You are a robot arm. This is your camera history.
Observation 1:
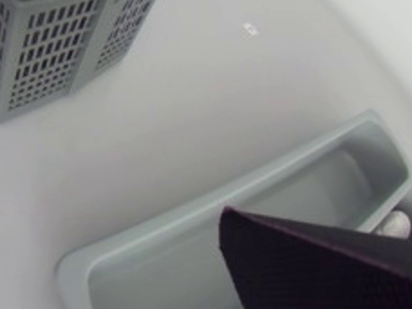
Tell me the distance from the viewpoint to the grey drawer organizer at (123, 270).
approximately 25.7 cm
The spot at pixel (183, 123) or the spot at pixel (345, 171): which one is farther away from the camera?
the spot at pixel (345, 171)
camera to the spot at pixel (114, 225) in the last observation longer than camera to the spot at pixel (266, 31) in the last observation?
no
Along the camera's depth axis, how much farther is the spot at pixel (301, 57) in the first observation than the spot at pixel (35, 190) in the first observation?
approximately 26.5 cm
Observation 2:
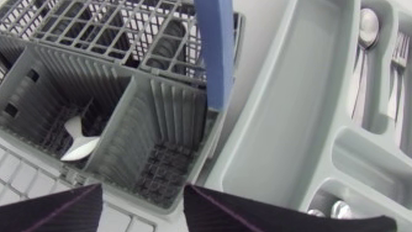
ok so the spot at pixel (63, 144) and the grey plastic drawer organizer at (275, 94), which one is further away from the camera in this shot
the grey plastic drawer organizer at (275, 94)
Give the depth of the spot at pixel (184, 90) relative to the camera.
approximately 17.1 cm
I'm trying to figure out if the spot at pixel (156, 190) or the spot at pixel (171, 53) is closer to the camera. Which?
the spot at pixel (171, 53)
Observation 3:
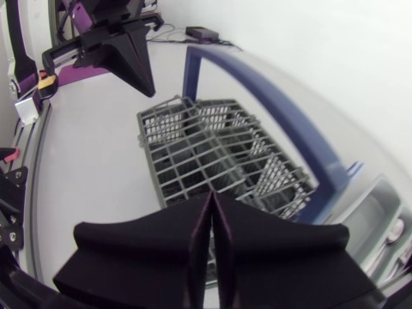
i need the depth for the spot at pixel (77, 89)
approximately 51.6 cm
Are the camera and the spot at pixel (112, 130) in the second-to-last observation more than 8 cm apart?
yes
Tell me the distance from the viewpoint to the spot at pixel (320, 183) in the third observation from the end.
approximately 40.2 cm
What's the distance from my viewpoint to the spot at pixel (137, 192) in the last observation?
approximately 29.5 cm
